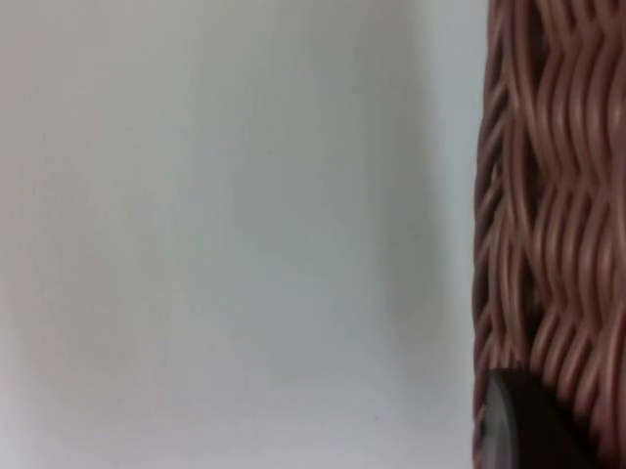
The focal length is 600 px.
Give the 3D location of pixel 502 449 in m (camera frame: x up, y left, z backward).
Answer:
(-0.037, -0.033, -0.109)

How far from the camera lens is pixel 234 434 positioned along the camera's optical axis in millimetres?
284

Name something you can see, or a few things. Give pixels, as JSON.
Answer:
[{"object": "woven wall", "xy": [548, 195]}]

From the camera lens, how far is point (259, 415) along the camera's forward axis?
290 mm

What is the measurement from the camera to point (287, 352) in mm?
296

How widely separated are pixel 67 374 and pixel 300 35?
0.193 metres

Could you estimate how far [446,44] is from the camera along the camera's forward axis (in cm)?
33.9

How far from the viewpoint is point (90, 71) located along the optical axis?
0.261 meters

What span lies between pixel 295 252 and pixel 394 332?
0.071 m

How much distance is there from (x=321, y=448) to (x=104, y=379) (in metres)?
0.112

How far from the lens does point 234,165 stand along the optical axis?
28.7cm

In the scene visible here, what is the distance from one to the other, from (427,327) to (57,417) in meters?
0.188

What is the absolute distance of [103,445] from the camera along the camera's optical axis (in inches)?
10.24

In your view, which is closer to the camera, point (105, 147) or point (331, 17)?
point (105, 147)

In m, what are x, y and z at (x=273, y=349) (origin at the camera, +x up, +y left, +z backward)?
(-0.051, 0.021, -0.293)

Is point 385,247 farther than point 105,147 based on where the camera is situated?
Yes

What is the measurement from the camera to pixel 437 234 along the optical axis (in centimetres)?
33.4

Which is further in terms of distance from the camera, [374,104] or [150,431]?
[374,104]
